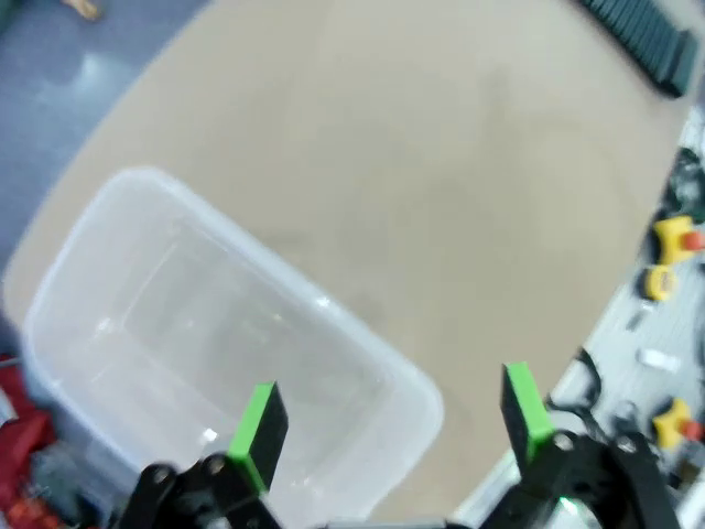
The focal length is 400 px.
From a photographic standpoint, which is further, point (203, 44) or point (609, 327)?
point (609, 327)

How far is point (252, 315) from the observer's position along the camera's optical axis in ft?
1.250

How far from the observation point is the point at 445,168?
1.323ft

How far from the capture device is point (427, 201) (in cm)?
40.1

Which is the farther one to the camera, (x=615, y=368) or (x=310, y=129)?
(x=615, y=368)

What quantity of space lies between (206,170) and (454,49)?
30.7 cm

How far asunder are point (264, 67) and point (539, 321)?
16.21 inches

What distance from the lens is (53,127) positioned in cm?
119.5

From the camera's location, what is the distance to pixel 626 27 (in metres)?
0.412

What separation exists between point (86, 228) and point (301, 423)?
276mm

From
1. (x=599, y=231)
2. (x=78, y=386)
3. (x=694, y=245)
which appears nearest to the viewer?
(x=78, y=386)

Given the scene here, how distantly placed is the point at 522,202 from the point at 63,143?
62.30 inches

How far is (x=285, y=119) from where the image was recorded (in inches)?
15.05

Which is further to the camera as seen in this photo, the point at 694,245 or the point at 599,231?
the point at 694,245

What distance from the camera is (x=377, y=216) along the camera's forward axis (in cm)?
39.5

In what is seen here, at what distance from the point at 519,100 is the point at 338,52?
0.216 m

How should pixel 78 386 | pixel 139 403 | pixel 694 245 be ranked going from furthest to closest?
pixel 694 245, pixel 139 403, pixel 78 386

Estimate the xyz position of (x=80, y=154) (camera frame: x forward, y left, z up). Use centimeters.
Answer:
(35.4, 29.7, 12.7)

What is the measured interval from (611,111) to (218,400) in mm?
601

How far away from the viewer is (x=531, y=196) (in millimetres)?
417

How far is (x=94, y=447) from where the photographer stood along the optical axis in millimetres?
1084

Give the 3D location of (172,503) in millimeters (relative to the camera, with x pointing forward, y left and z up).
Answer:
(89, 49, -64)

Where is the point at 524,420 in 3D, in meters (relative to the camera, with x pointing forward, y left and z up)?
(0.106, -0.051, -0.045)
